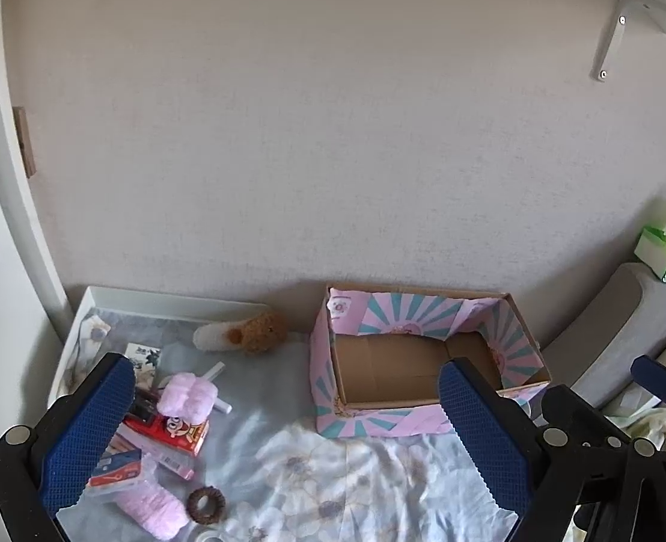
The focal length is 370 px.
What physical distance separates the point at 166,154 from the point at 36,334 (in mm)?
303

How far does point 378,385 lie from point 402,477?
4.72 inches

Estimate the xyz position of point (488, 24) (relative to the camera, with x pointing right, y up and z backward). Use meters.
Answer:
(0.146, 0.213, -0.254)

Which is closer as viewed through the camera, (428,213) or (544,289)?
(428,213)

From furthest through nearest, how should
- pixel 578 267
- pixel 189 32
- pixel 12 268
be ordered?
pixel 578 267
pixel 12 268
pixel 189 32

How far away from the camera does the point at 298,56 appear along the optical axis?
0.887 feet

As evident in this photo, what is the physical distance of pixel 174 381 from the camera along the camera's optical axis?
352 mm

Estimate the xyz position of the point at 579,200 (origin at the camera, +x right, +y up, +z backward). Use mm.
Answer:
(317, 86, -390)

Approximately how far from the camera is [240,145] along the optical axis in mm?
318

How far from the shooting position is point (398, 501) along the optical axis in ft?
1.122

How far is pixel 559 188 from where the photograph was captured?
375mm

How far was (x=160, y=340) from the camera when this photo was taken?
16.24 inches

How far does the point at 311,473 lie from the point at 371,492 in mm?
69

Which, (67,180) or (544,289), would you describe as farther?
(544,289)

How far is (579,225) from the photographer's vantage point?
422 mm

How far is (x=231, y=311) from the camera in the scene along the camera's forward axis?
45.3cm

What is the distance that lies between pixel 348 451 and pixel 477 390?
1.098 ft

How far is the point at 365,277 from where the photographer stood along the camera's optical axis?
1.458ft

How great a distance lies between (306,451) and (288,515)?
0.076 meters

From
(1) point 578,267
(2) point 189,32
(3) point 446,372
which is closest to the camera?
(3) point 446,372

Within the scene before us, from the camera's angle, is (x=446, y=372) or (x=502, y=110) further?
(x=502, y=110)

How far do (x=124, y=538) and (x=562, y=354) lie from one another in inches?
28.24

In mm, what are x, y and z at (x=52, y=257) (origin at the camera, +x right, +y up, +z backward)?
(-351, 16, -370)
